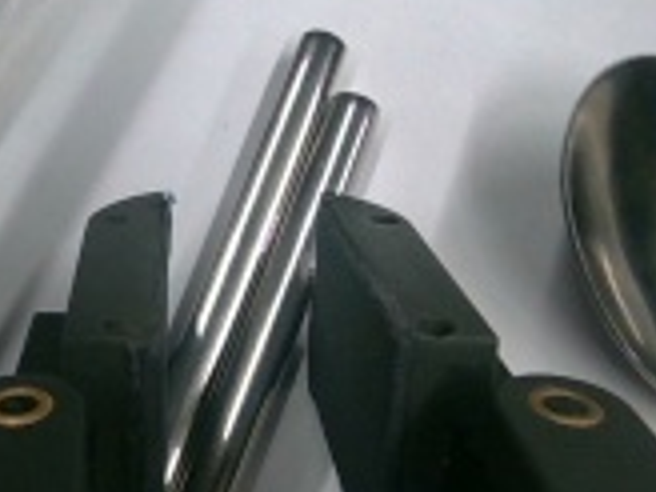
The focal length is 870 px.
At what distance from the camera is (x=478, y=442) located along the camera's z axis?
7.3 centimetres

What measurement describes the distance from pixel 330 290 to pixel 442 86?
0.054 metres

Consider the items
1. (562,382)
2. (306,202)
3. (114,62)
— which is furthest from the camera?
(114,62)

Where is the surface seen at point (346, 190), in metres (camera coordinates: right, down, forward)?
(0.002, -0.007, 0.106)

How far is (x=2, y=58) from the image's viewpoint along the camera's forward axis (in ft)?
0.400

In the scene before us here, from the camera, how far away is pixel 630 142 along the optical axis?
4.18 inches

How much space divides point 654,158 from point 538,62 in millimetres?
37

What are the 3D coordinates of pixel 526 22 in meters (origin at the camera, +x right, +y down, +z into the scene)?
(0.030, -0.035, 0.141)

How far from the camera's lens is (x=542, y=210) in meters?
0.128

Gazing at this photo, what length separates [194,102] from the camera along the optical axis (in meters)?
0.125

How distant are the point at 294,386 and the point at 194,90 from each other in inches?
2.01

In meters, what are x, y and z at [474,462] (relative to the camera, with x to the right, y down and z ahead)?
(0.011, 0.017, 0.073)

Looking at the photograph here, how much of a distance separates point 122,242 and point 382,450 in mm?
33

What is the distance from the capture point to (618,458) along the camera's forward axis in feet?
0.222

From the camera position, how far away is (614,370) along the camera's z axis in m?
0.119

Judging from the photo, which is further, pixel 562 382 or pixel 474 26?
pixel 474 26

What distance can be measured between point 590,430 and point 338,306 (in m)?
0.026

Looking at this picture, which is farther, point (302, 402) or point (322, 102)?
point (322, 102)

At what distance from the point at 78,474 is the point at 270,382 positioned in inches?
1.46

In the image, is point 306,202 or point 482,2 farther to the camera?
point 482,2

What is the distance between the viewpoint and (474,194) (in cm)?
12.7

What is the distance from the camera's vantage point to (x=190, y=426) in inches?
3.58

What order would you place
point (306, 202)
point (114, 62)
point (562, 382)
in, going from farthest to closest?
point (114, 62) > point (306, 202) > point (562, 382)
